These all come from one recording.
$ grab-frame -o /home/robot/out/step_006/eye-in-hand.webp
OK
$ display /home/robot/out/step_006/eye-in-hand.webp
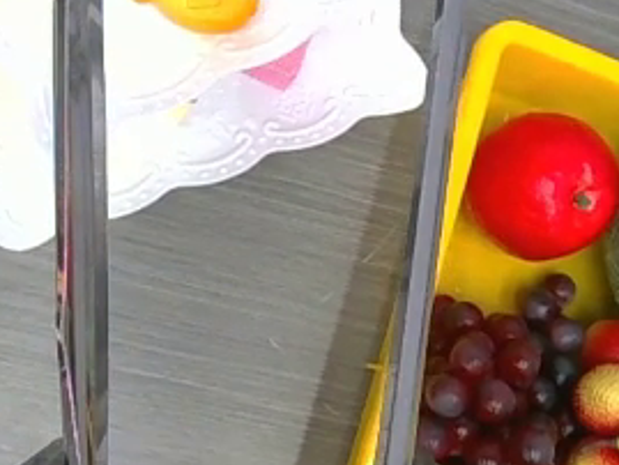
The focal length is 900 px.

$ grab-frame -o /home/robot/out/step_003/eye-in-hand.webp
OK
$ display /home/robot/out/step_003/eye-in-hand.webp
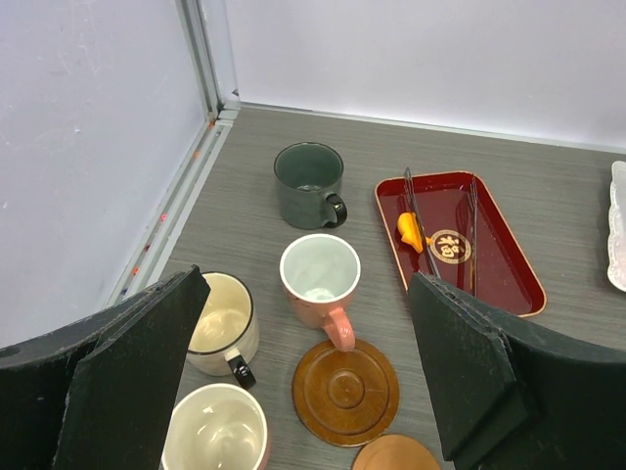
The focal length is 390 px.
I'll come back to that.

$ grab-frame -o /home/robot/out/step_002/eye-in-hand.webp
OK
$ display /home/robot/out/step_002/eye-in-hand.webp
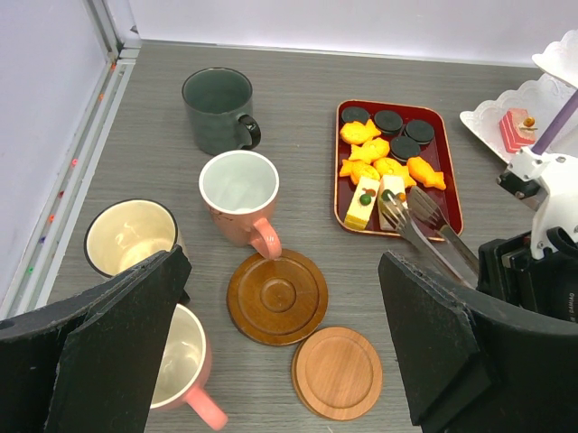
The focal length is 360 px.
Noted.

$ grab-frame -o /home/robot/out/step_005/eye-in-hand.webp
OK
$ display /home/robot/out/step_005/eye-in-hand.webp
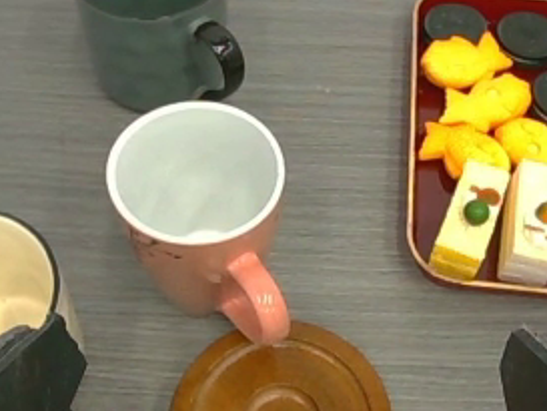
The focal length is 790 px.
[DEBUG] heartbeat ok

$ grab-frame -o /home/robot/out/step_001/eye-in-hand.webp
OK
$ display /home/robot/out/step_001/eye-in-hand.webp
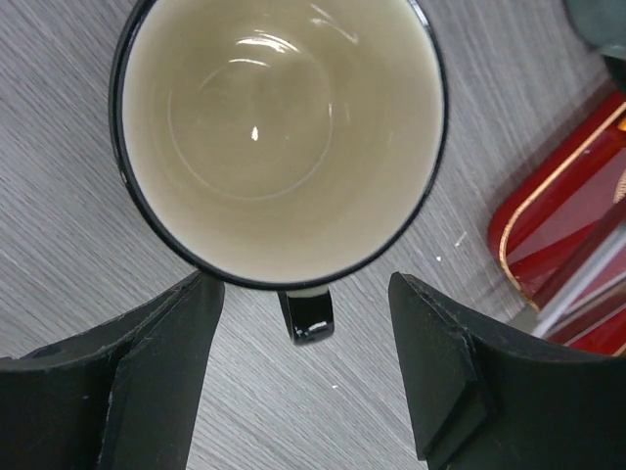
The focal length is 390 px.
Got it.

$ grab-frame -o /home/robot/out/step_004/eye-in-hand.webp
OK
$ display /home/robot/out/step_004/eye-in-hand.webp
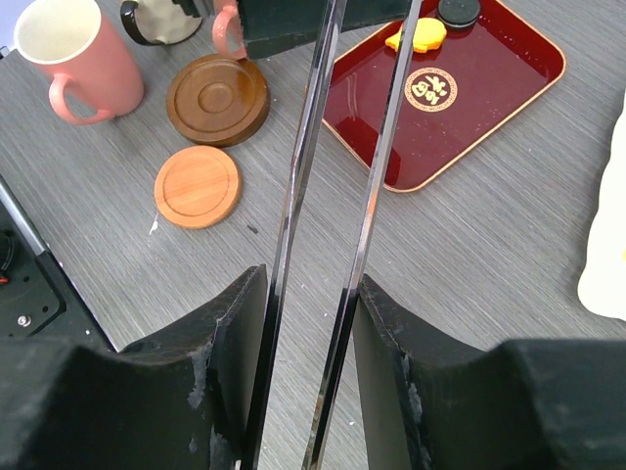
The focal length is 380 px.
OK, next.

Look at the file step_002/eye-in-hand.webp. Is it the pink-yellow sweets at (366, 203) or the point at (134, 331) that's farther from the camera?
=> Of the two, the pink-yellow sweets at (366, 203) and the point at (134, 331), the farther is the pink-yellow sweets at (366, 203).
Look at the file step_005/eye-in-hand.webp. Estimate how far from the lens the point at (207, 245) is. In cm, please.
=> The estimated depth of the point at (207, 245) from the camera is 35 cm.
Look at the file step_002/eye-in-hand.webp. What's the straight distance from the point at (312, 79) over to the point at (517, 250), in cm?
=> The distance of the point at (312, 79) from the point at (517, 250) is about 45 cm.
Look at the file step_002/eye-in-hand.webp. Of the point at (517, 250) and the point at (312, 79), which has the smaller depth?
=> In the depth comparison of the point at (517, 250) and the point at (312, 79), the closer one is the point at (517, 250).
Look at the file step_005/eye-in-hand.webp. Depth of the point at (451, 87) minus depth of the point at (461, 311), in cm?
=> How much farther the point at (451, 87) is than the point at (461, 311) from the camera: 8 cm.
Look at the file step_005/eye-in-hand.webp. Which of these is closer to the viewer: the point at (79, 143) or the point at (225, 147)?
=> Of the point at (225, 147) and the point at (79, 143), the one nearer the lens is the point at (225, 147).
